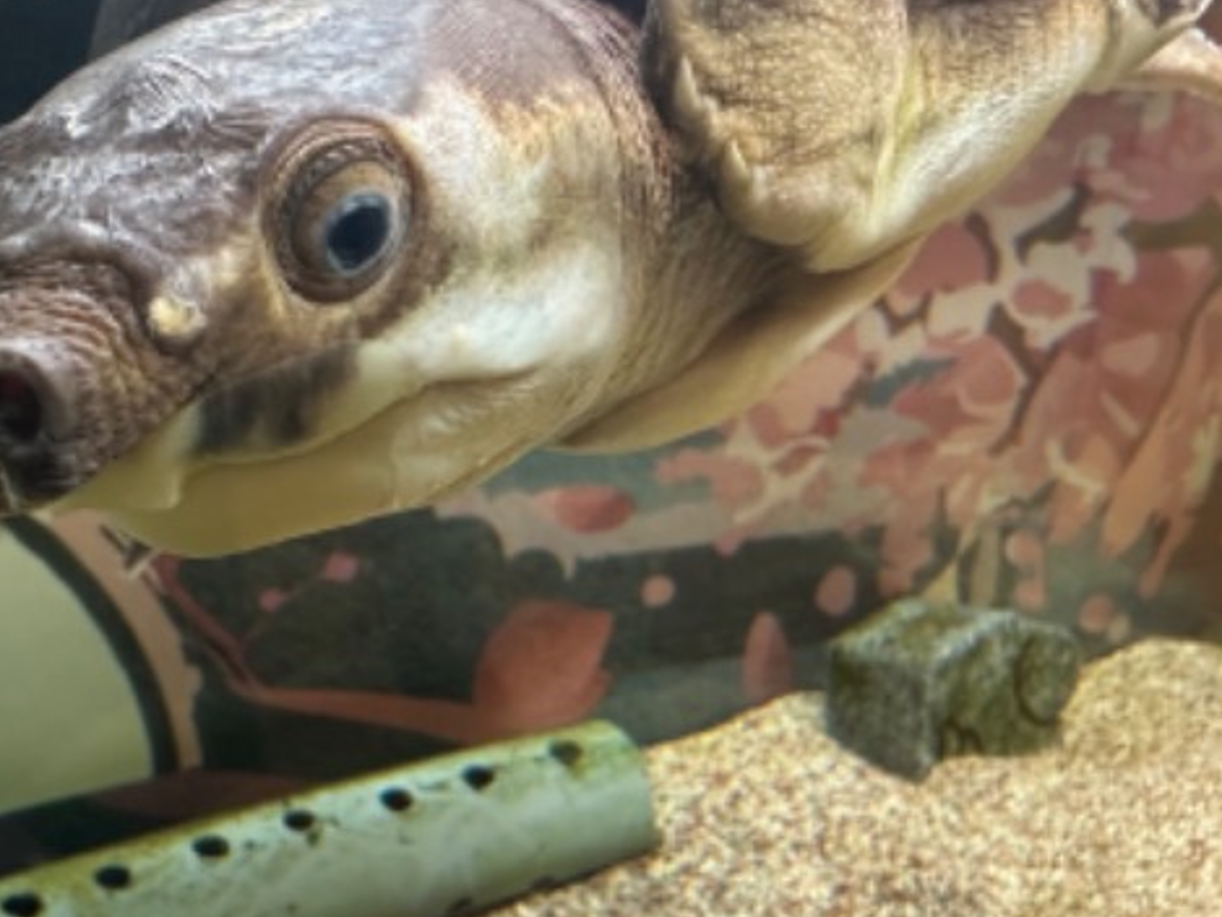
Estimate the distance between the camera and the algae-covered rock near <947, 683>. [cm] Just the number. Answer: 83.0
Give me a length estimate for the algae-covered rock near <947, 683>. [cm] Just the number. Answer: 10.0
